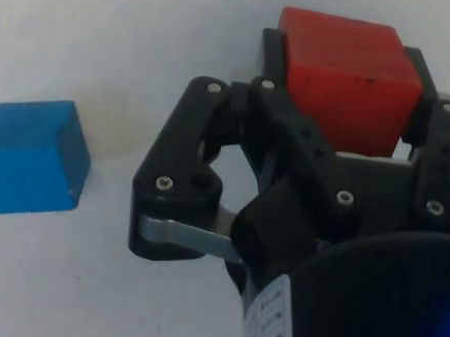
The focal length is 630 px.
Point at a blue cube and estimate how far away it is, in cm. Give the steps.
Location: (33, 156)
Edge pixels: (28, 102), (33, 212)
Size in pixels = sqrt((33 - 28)^2 + (212 - 102)^2) = 110 px
True size ≈ 6.8 cm
Depth = focal length * true size / size in pixels = 630 * 6.8 / 110 = 38.9 cm
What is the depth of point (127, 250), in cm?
47.8
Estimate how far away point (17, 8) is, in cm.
35.8
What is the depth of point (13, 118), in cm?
38.0
